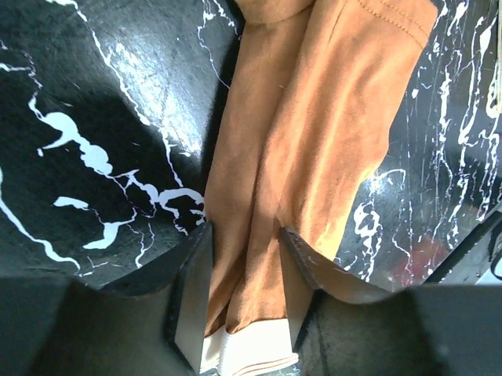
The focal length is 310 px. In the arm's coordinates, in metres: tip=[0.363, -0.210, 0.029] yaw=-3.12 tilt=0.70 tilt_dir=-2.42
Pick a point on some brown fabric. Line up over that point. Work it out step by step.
Brown fabric: at (325, 68)
Going straight down, the gripper lands at: (248, 230)
Offset right in the image ≈ 0.025 m
Offset up in the image ≈ 0.073 m
Image right, in the arm's axes = (cos(yaw), sin(yaw)) = (cos(-3.12), sin(-3.12)) = (-1.000, -0.022)
Image up, in the arm's axes = (-sin(yaw), cos(yaw)) = (0.022, -1.000)
Move = offset right × image right + offset up × image up = 0.025 × (-1.000, -0.022) + 0.073 × (0.022, -1.000) = (-0.023, -0.074) m
Goal = tip + move = (0.363, -0.210) + (-0.023, -0.074) = (0.340, -0.284) m
Distance to move = √((-0.023)² + (-0.074)²) = 0.077 m
Lined up to begin with (within 0.02 m)? 0.077 ≥ 0.02, so no
